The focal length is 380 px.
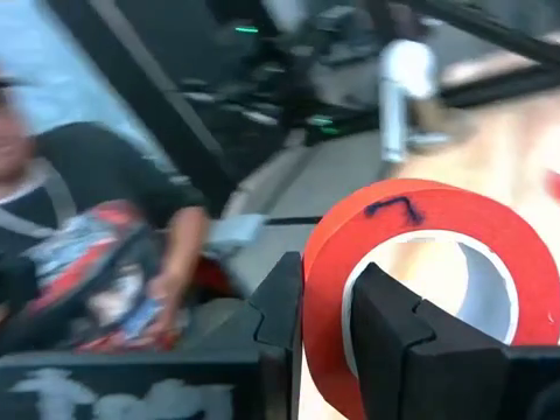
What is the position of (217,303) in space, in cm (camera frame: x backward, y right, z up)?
(-84.4, -13.6, -20.7)

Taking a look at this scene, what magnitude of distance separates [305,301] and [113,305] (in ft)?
2.33

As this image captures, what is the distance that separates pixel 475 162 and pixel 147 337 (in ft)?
2.10

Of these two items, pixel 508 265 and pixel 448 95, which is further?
pixel 448 95

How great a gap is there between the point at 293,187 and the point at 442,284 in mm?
2298

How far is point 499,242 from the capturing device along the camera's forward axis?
0.09 m

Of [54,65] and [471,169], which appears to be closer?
[471,169]

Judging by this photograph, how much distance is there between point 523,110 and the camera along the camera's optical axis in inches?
19.80

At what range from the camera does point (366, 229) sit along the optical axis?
0.299 feet

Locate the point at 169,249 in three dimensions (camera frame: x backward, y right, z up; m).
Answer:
(-0.837, -0.239, -0.085)

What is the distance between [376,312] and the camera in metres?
0.07

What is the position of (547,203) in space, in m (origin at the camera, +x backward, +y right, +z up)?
(-0.366, 0.267, 0.006)

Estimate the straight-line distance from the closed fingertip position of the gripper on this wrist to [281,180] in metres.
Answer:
2.75

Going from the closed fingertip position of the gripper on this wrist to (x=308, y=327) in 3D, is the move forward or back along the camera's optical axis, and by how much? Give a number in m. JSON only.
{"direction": "back", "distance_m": 0.018}

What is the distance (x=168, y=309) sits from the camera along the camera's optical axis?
30.43 inches

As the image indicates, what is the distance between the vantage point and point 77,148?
76.6 centimetres

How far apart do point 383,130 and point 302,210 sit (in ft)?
5.44

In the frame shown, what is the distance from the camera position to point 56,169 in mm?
731

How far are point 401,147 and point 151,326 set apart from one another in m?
0.56

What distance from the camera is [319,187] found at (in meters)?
2.44

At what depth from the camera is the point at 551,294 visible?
96 mm

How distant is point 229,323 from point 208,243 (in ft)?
2.89

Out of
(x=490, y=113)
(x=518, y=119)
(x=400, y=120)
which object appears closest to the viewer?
(x=518, y=119)

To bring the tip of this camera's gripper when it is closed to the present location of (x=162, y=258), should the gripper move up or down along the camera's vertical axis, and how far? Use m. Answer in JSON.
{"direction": "down", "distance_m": 0.083}

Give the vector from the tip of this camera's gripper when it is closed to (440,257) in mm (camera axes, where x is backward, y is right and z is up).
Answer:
(-282, 153, -31)

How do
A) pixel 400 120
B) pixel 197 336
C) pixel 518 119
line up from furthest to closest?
pixel 197 336
pixel 400 120
pixel 518 119

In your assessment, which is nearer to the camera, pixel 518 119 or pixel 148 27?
pixel 518 119
